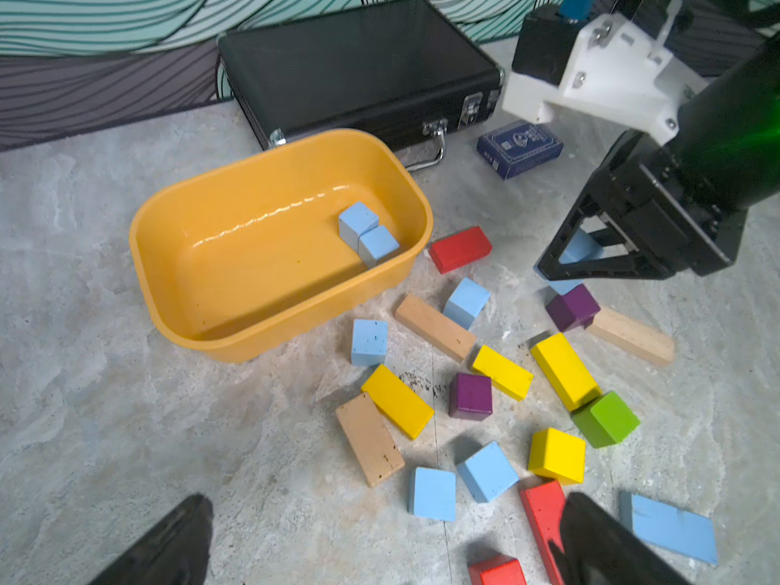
Query: Looking at the image, how far left or right of the fingertips is the red cube at (498, 574)? Tell me briefly.
Result: 7.4 cm right, approximately.
Query: Tell me whether the blue cube at (487, 472) or the yellow bin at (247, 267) is closer to the end effector's fingertips. Tell me briefly.
Result: Closer one's the blue cube.
Query: How far forward must the end effector still travel before its fingertips draw level with the red cube at (498, 574)? Tell me briefly.
Result: About 6.9 cm along the axis.
